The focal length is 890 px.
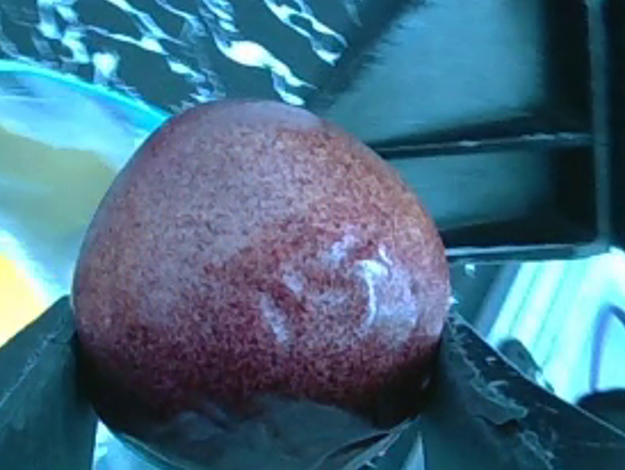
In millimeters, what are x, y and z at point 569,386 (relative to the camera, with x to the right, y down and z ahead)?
(202, 119, 713)

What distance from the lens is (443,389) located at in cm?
12.6

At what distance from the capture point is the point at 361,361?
116 mm

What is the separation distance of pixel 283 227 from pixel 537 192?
0.273 feet

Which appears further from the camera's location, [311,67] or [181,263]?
[311,67]

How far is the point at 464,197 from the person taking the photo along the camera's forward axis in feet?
0.60

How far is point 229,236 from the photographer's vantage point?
0.12 m

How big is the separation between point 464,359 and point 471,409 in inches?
0.46

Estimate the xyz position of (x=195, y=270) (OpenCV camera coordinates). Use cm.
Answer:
(-1.5, 0.4, 11.4)

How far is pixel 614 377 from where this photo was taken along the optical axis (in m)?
0.76

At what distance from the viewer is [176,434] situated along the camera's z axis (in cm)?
11.7

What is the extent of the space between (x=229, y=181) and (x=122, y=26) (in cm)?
38.6

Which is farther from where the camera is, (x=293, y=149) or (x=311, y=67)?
(x=311, y=67)

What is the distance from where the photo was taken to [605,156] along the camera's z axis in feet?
0.55

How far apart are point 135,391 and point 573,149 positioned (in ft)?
0.33

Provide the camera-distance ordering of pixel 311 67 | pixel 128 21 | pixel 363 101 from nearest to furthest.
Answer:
1. pixel 363 101
2. pixel 128 21
3. pixel 311 67

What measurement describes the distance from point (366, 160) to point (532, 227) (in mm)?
67

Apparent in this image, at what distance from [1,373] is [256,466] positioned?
3.6cm

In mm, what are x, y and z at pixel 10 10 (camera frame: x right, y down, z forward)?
(-150, -112, 432)

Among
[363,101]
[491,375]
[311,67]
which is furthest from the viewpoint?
[311,67]

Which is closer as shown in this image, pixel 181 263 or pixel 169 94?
pixel 181 263

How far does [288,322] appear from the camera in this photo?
0.371 feet

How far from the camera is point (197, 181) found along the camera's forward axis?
0.12 m
